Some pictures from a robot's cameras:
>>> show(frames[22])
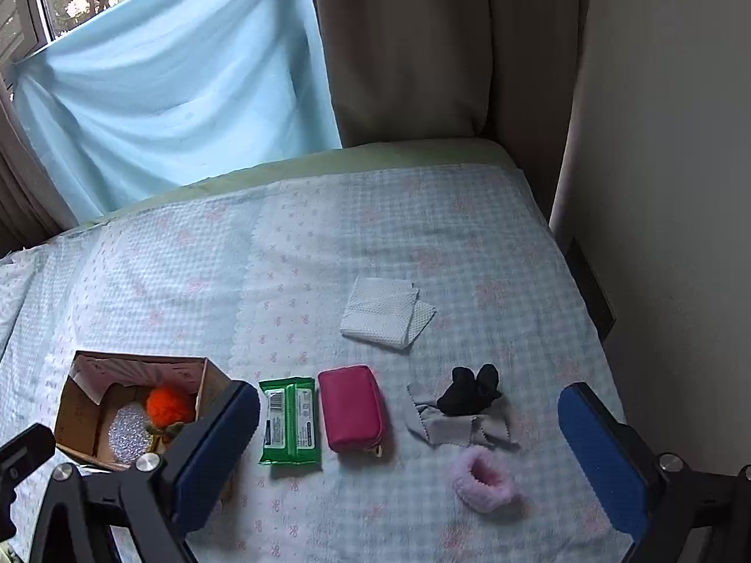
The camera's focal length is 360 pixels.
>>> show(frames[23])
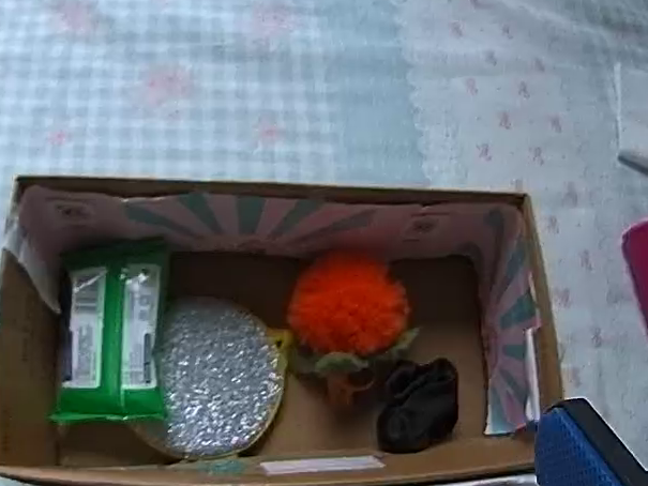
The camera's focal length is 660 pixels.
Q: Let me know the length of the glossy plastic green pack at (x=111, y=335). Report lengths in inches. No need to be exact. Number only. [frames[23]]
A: 4
